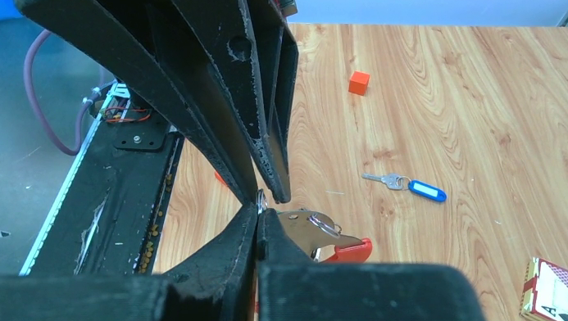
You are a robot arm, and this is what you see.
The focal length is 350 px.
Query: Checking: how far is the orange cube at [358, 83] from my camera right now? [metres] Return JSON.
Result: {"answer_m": 0.558}
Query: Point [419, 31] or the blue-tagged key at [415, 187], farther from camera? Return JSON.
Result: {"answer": "point [419, 31]"}
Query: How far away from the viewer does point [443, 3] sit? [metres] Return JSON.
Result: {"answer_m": 0.723}
